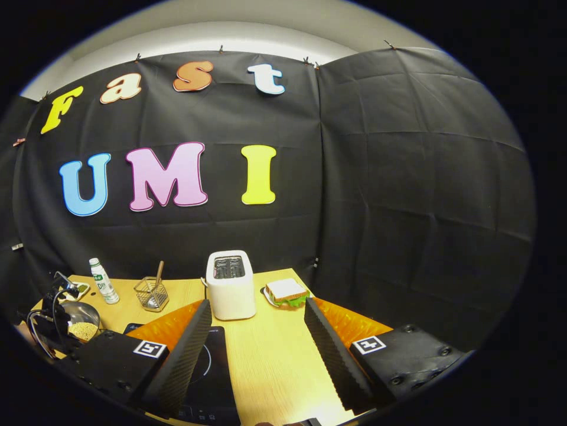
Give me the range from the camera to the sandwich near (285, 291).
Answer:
~555 mm
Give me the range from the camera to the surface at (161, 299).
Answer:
~483 mm
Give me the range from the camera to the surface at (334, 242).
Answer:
~1088 mm
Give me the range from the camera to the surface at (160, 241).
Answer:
~745 mm
